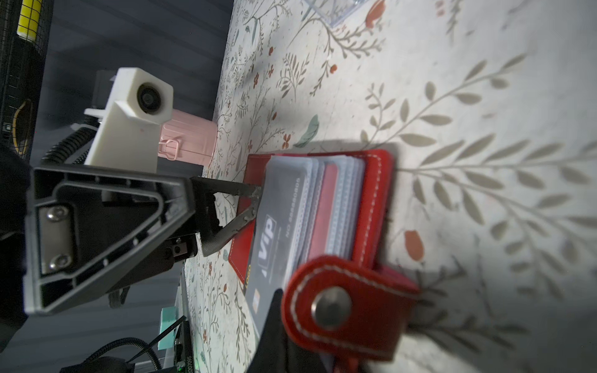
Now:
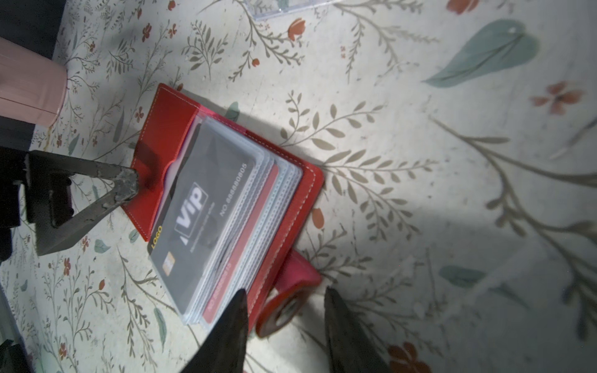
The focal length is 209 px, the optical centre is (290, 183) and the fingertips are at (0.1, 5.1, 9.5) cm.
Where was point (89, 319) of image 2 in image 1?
[217, 314]
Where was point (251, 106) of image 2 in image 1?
[329, 115]
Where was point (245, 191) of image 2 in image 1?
[302, 204]
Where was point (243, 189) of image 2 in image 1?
[300, 203]
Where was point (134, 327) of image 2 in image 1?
[240, 333]
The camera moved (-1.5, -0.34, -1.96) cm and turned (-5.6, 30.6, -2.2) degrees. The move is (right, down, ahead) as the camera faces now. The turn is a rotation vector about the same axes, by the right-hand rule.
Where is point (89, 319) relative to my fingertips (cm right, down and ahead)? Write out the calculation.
Match in image 1: (217, 314)
Lens distortion: small
Without the rotation = (217, 314) rotated by (5.6, -30.6, 2.2) degrees = (48, 331)
Parallax in x = 48 − 89 = -41 px
Pixels from centre = 48 − 290 = -242 px
Depth = (focal length × move right − pixels from centre × move ahead) / parallax = (209 × (-1.5) − (-242) × (-1.96)) / (-41) = (-313.5 − 474.32) / (-41) = -787.82 / (-41) = 19.2 cm
Right of the camera ≈ -18.4 cm
Down from the camera ≈ 11.6 cm
From the fingertips = (right, down, depth) − fingertips = (-18.4, 11.6, 19.2) − (0.1, 5.1, 9.5) = (-18.5, 6.5, 9.7) cm
Between the fingers? no
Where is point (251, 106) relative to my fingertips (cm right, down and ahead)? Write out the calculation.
Match in image 1: (329, 115)
Lens distortion: small
Without the rotation = (329, 115) rotated by (5.6, -30.6, 2.2) degrees = (216, 87)
Parallax in x = 216 − 251 = -35 px
Pixels from centre = 216 − 290 = -74 px
Depth = (focal length × move right − pixels from centre × move ahead) / parallax = (209 × (-1.5) − (-74) × (-1.96)) / (-35) = (-313.5 − 145.04) / (-35) = -458.54 / (-35) = 13.1 cm
Right of the camera ≈ -2.4 cm
Down from the camera ≈ -4.5 cm
From the fingertips = (right, down, depth) − fingertips = (-2.4, -4.5, 13.1) − (0.1, 5.1, 9.5) = (-2.5, -9.6, 3.6) cm
Between the fingers? no
